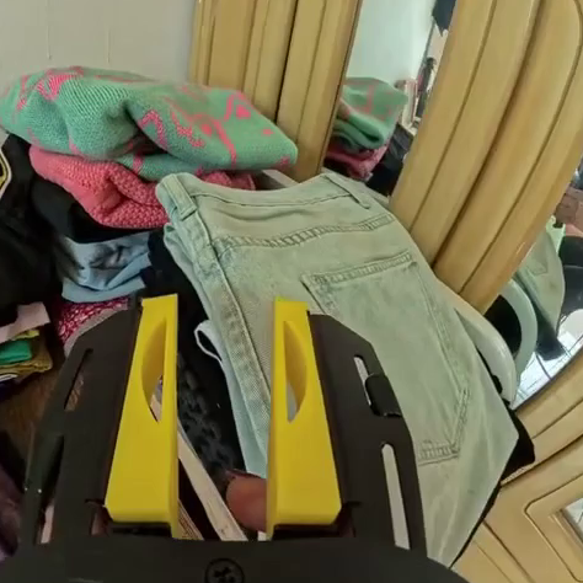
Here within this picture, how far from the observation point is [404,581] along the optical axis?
0.044 metres

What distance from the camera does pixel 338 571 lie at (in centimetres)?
4.4

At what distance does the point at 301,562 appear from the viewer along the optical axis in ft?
0.148

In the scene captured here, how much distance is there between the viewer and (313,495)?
0.203 ft

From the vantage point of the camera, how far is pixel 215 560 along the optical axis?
0.044 metres

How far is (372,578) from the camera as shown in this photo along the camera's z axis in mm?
44

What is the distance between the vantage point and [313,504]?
60 millimetres

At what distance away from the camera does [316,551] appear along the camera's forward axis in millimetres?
47

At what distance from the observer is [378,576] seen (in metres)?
0.044
